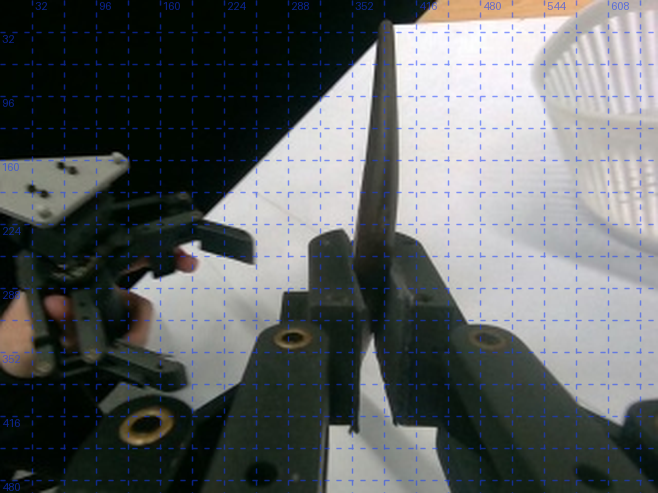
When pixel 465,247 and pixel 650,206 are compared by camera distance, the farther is pixel 465,247.
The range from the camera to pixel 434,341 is 0.077m.
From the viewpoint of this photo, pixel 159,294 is 0.494m away.
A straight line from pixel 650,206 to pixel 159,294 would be 0.448m long.
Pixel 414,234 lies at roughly 0.347m from the camera.
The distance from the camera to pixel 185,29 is 1.015m.
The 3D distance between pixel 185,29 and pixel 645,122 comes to 1.049m.
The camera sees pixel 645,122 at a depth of 0.184m.
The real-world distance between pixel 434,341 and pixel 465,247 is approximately 0.249m.
